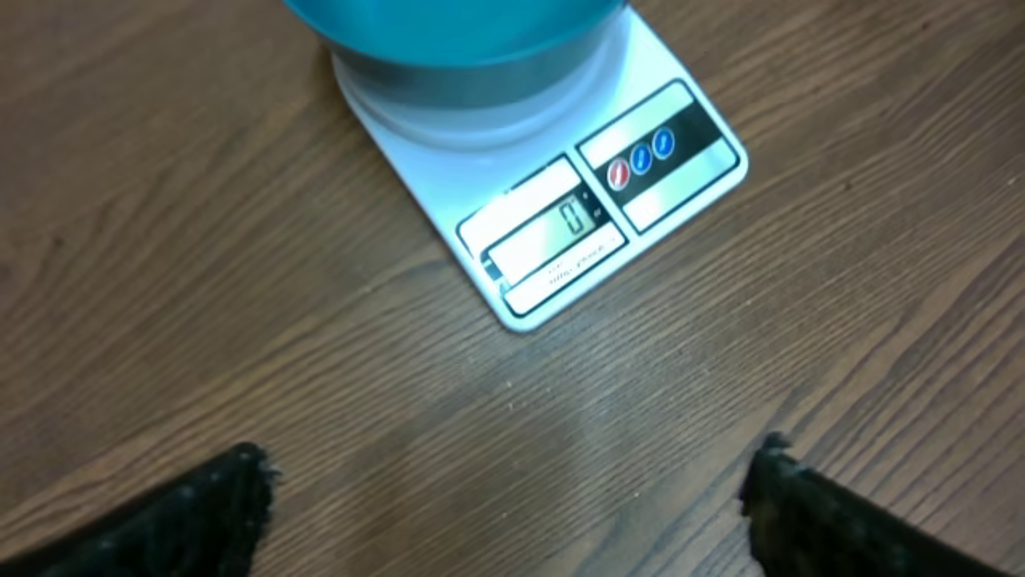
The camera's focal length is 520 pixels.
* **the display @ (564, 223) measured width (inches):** 0.8
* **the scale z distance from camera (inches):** 10.1
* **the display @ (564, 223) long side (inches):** 2.1
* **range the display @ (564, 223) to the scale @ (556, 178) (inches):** 0.9
